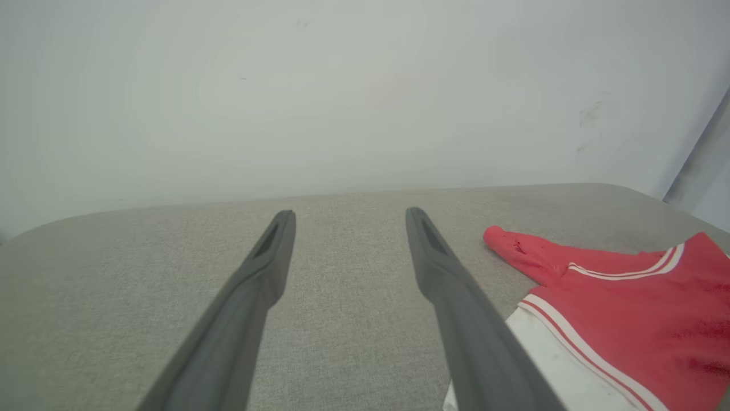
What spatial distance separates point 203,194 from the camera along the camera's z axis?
0.58 metres

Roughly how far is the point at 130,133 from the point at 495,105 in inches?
29.68

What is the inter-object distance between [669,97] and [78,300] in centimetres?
132.3

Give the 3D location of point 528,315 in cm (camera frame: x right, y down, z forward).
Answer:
(14.7, 10.6, 24.4)

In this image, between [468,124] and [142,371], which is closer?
[142,371]

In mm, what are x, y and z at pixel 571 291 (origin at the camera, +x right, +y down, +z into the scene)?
(204, 93, 266)

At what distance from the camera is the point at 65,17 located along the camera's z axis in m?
0.40

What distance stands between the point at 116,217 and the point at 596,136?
1.09m

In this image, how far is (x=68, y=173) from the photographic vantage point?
50.3 cm

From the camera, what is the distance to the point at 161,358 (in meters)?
0.20

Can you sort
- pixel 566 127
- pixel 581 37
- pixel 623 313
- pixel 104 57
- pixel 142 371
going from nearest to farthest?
pixel 142 371 < pixel 623 313 < pixel 104 57 < pixel 581 37 < pixel 566 127

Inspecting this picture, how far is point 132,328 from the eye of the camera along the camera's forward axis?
0.22m

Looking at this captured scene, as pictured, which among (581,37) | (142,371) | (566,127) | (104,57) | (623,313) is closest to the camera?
(142,371)

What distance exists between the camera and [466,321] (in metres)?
0.06

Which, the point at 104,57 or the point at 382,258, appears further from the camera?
the point at 104,57

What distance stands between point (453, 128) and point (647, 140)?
0.69m

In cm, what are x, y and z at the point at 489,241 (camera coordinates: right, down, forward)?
(14.6, 5.2, 32.3)

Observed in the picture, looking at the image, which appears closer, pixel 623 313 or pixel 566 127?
pixel 623 313

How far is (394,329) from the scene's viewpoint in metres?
0.23

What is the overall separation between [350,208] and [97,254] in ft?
1.01

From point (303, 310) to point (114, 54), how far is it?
1.733 feet

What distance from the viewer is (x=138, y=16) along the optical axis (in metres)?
0.42

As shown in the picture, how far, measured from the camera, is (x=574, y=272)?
11.31 inches
